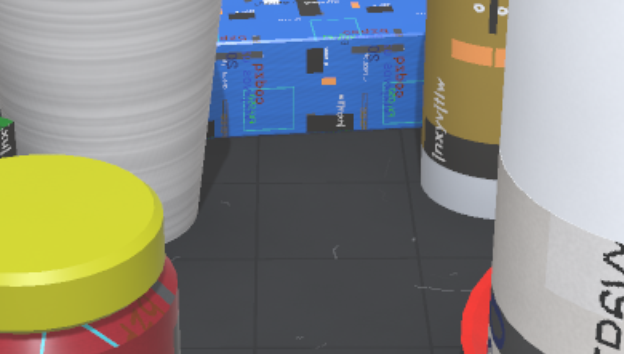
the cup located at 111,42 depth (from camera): 531 millimetres
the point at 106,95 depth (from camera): 542 millimetres
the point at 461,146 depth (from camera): 591 millimetres
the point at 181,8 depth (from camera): 537 millimetres
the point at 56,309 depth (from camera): 369 millimetres
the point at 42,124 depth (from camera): 552 millimetres
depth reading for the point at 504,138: 307 millimetres
